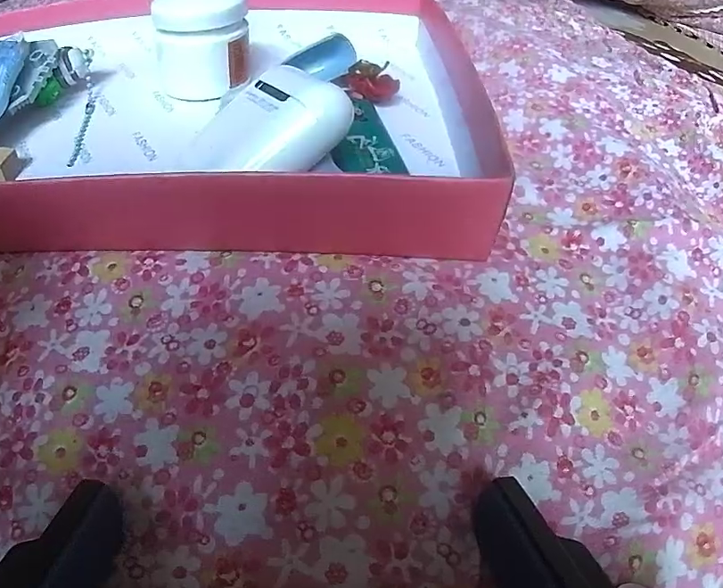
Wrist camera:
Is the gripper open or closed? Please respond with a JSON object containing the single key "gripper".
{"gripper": "open"}

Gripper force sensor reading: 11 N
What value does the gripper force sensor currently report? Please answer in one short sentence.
The gripper force sensor reports 11 N.

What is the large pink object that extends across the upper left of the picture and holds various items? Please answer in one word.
Box

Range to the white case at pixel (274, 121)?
~6 inches

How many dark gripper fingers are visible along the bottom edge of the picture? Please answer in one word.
Two

